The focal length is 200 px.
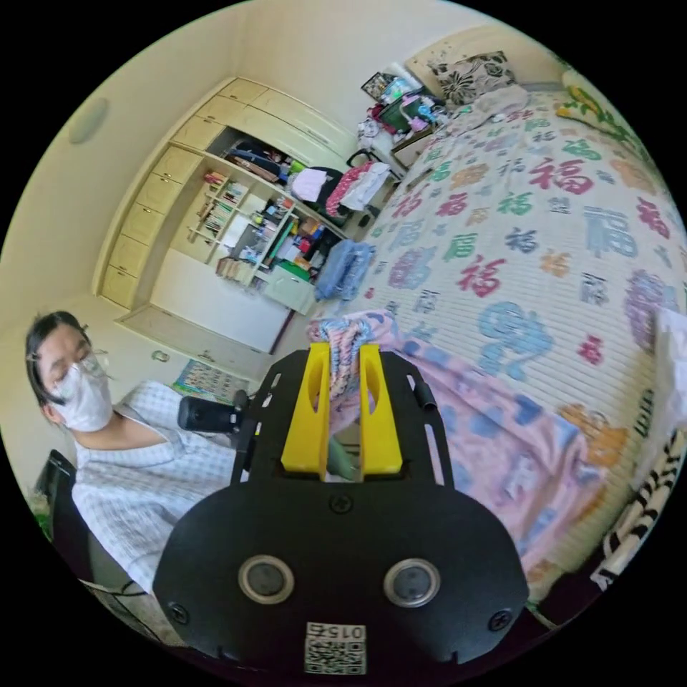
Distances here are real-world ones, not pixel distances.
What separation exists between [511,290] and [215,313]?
3.43 m

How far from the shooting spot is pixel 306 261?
9.347 feet

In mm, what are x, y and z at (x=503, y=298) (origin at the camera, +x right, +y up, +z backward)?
(343, 109, -326)

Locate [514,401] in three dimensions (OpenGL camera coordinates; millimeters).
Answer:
(297, -85, -255)

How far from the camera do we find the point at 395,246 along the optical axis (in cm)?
73.8

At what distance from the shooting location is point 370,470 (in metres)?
0.06

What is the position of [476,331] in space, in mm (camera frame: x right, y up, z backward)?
(287, 39, -360)

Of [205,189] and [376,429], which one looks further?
[205,189]

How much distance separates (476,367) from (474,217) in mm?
468

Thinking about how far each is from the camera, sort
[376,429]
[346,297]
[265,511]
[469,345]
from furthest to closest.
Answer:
[346,297] > [469,345] > [376,429] > [265,511]

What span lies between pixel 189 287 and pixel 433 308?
132.18 inches

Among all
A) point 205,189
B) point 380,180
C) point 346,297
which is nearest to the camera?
point 346,297

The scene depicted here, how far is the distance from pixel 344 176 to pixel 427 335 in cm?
200.7

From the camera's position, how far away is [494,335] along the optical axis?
32.4 centimetres

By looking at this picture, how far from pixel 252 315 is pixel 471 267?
3.15m

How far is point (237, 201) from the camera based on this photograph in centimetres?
218.5

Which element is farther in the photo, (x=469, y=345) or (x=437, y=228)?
(x=437, y=228)

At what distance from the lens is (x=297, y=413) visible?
7.7cm

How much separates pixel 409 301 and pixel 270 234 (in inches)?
101.24

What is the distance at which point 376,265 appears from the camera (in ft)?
2.64

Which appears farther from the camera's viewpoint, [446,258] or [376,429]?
[446,258]

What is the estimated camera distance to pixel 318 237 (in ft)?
8.42

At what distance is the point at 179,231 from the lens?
82.86 inches
